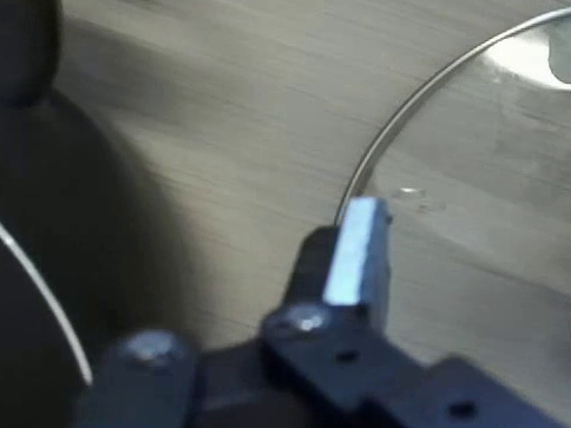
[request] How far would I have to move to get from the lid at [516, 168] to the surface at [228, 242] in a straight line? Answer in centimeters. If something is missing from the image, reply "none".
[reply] ~11.9 cm
